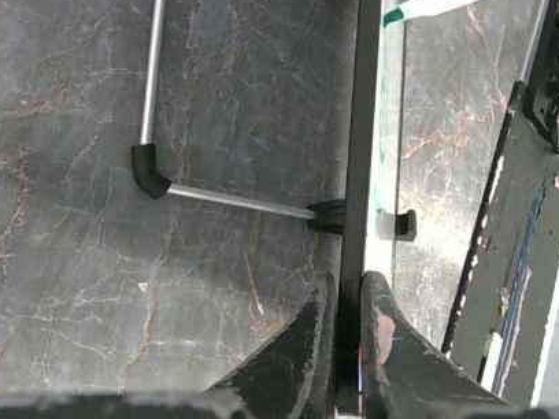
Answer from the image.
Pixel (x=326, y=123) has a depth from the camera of 35 centimetres.
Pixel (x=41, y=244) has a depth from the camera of 25 centimetres.
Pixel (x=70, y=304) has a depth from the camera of 26 centimetres.
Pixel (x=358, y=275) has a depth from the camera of 14 centimetres.
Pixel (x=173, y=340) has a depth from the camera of 28 centimetres.
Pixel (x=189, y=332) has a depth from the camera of 29 centimetres.
